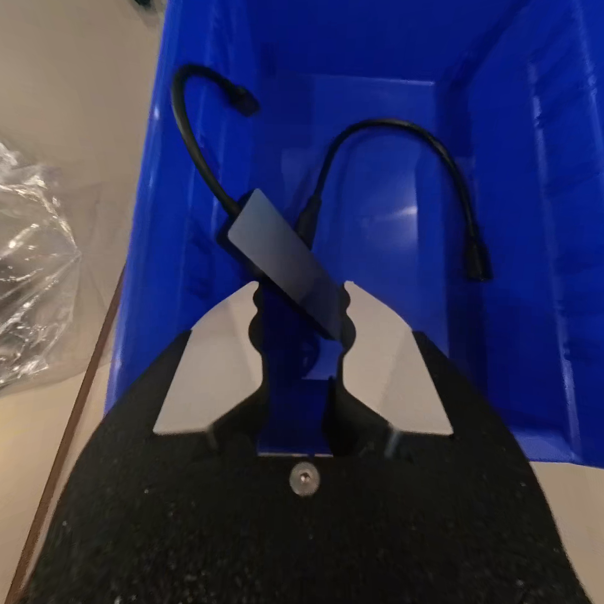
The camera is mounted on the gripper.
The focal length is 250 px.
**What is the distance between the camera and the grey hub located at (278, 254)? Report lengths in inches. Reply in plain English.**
As far as I can tell, the grey hub located at (278, 254) is 5.1 inches from the camera.

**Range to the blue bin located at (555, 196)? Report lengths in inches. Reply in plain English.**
Seen from the camera, the blue bin located at (555, 196) lies at a depth of 5.7 inches.

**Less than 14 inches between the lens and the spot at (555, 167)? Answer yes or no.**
Yes.

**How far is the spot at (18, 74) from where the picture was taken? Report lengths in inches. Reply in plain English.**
The camera sees the spot at (18, 74) at a depth of 8.1 inches.

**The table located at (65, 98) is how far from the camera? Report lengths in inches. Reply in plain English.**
The picture puts the table located at (65, 98) at a depth of 8.0 inches.

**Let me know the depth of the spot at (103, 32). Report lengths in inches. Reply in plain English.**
In camera coordinates, the spot at (103, 32) has a depth of 8.5 inches.

